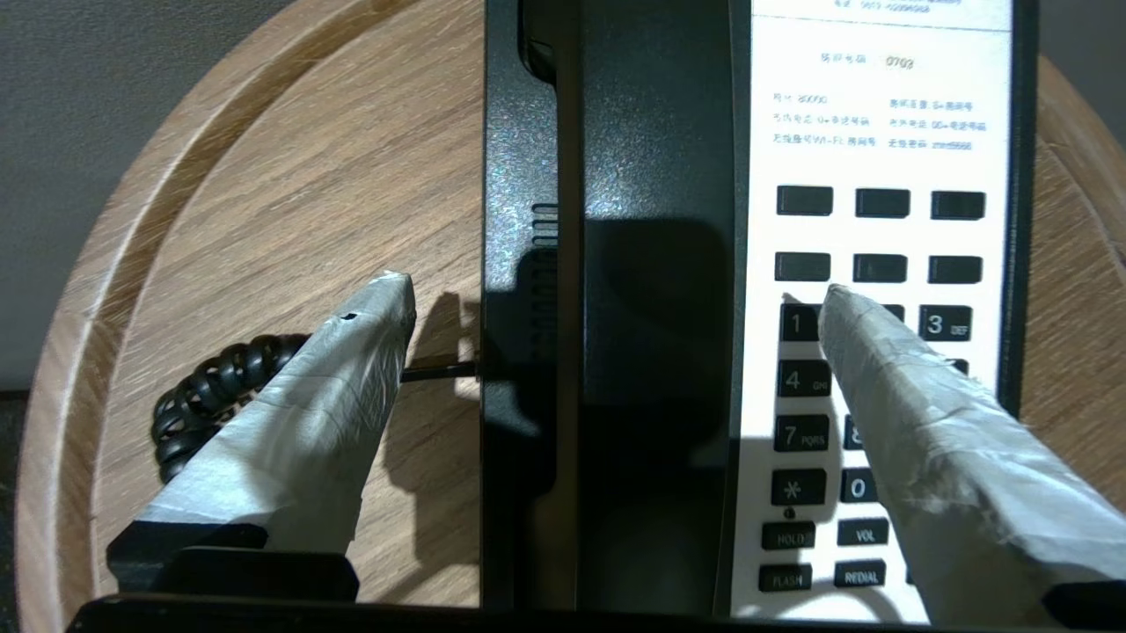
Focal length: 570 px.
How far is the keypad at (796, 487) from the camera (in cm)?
16.9
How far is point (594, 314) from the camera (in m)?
0.134
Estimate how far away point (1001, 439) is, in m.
0.087
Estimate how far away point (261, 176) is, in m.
0.185
